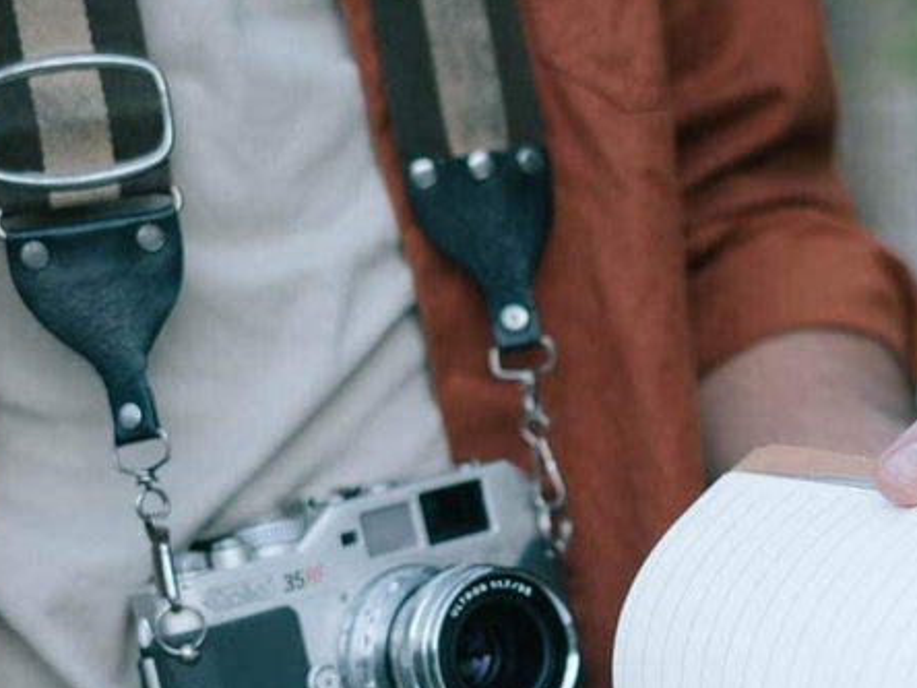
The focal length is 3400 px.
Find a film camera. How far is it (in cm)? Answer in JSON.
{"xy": [366, 631], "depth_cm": 105.7}
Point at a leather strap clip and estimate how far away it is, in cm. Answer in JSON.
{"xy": [104, 296], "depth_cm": 103.1}
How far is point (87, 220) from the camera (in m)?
1.031
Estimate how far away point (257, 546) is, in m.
1.059
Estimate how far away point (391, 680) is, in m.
1.053
